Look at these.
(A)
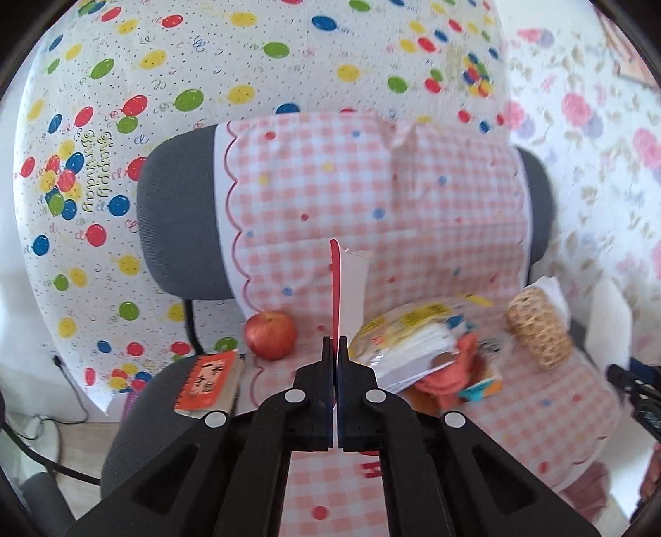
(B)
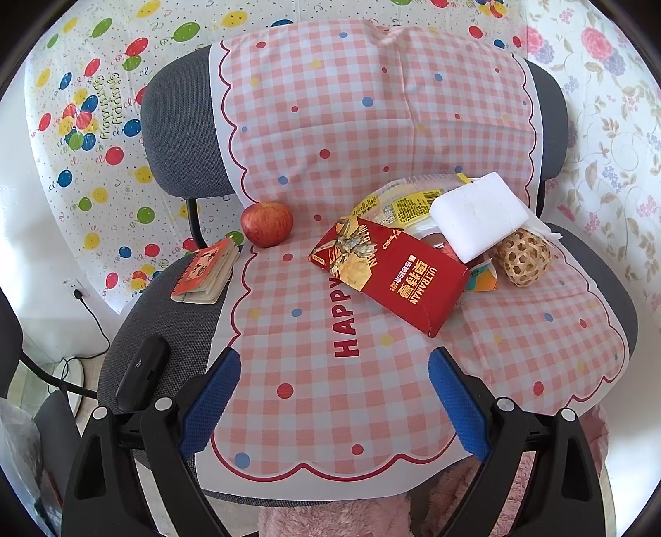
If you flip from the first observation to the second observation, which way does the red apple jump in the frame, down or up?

up

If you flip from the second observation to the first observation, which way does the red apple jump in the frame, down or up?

down

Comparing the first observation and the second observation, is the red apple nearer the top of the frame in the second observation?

yes

